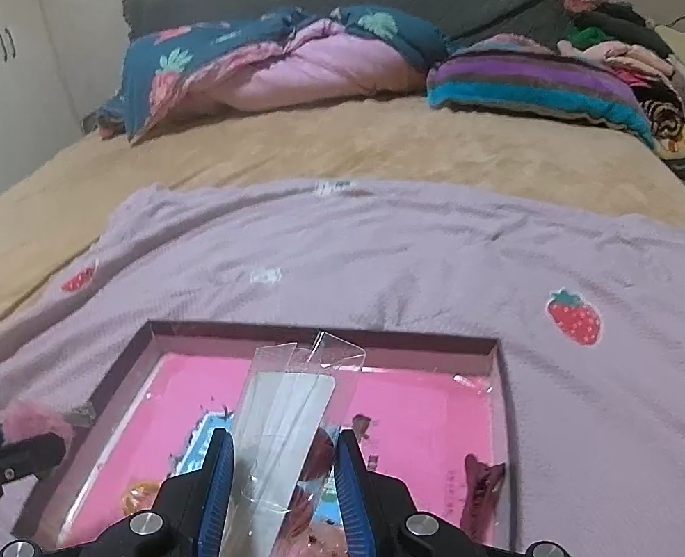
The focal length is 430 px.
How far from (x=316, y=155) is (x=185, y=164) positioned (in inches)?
12.14

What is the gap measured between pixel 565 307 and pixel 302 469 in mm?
346

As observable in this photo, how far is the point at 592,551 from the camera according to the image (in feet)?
0.622

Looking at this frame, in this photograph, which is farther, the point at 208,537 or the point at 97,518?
the point at 97,518

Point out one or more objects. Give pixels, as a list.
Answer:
- clear plastic sleeve [287,437]

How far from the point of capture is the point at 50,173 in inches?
44.11

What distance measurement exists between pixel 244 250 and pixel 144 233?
165 mm

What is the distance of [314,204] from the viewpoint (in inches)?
22.21

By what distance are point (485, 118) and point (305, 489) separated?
0.996 meters

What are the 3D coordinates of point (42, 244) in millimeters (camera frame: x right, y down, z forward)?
(-552, -83, 656)

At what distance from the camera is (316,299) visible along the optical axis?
0.407 m

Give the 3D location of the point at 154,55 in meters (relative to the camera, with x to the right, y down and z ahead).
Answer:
(-0.539, -0.705, 1.090)

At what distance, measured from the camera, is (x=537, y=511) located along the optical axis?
8.69 inches

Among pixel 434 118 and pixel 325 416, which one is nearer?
pixel 325 416

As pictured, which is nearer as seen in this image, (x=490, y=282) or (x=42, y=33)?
(x=490, y=282)

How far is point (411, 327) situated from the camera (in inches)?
14.45

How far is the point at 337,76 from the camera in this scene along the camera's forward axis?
43.74 inches

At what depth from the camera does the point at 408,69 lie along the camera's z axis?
1101mm
